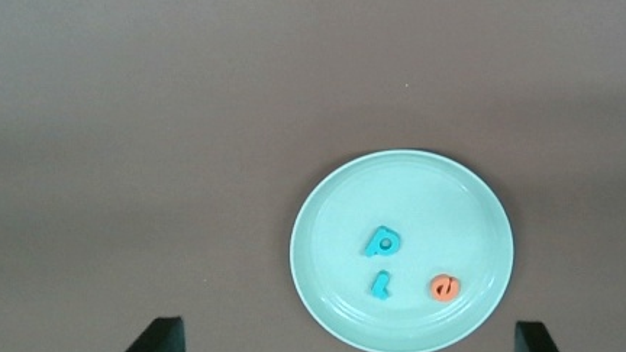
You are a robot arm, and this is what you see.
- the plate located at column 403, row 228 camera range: 512 mm
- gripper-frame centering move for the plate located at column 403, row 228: right: 25 mm, down: 70 mm
